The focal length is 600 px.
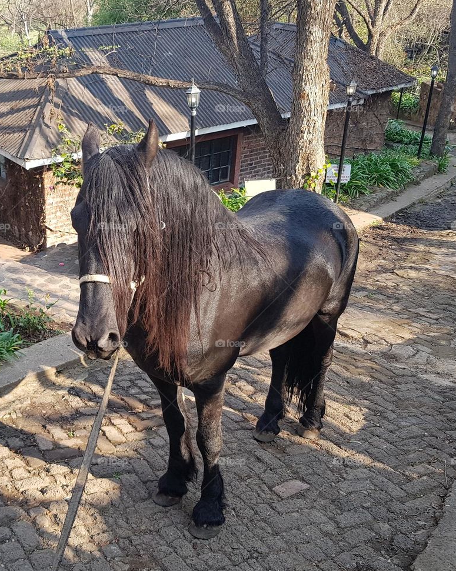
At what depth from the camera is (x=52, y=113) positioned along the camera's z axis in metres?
11.3

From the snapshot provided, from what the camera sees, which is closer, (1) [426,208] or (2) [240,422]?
(2) [240,422]

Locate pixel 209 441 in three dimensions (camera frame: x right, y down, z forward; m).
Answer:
(-0.11, 0.97, 3.69)

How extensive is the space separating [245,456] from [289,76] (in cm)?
1370

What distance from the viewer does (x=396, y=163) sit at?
1582 cm

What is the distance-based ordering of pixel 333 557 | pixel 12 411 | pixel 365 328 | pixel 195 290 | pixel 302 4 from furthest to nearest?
pixel 302 4 → pixel 365 328 → pixel 12 411 → pixel 333 557 → pixel 195 290

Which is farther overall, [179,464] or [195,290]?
[179,464]

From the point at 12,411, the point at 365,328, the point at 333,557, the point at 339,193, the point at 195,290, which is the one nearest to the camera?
the point at 195,290

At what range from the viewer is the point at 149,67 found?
45.8 feet

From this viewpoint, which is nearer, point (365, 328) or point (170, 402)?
point (170, 402)

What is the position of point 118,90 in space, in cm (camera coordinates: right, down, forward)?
(-242, -430, 1313)

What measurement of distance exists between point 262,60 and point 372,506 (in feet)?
30.6

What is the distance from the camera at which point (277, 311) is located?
3.85 metres

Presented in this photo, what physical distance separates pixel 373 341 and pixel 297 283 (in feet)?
10.5

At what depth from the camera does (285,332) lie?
13.4 ft

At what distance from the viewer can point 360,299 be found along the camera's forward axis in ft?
27.0

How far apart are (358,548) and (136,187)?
273cm

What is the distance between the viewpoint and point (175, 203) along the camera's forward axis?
2.81 m

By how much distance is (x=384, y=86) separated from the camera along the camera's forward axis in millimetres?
17742

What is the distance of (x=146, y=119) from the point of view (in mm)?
12646

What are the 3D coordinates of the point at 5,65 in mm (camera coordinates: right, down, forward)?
(-3665, -3616, 9741)

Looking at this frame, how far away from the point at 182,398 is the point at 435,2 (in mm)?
26922

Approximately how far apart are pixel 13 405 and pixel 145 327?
2302 mm
